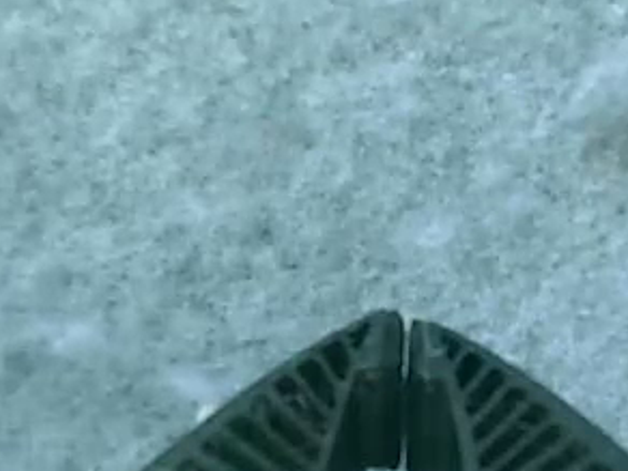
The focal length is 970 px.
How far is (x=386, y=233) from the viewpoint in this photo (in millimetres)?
140

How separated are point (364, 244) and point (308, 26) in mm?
34

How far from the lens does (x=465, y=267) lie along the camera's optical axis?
138 mm

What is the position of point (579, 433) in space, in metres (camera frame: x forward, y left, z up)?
(0.100, -0.028, -0.021)

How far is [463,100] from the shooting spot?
14.0cm

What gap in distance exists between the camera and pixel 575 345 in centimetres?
13.4

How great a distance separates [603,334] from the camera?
13.3 cm

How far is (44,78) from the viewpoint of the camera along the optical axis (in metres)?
0.152

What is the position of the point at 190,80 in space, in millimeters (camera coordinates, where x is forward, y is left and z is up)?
(148, 18, 23)

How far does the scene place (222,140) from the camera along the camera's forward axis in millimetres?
146

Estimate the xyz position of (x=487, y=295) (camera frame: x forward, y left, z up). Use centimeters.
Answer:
(13.7, -2.4, -0.9)

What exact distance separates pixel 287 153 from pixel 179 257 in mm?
21

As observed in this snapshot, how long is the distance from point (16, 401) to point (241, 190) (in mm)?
43

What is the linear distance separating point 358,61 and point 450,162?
0.021 meters

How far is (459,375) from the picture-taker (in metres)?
0.113

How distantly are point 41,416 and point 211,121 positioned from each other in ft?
0.156

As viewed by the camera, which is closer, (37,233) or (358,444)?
(358,444)

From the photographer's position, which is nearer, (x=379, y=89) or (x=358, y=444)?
(x=358, y=444)

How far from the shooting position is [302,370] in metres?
0.116

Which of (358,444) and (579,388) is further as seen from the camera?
(579,388)

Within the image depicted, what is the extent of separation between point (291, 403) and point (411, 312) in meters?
0.033
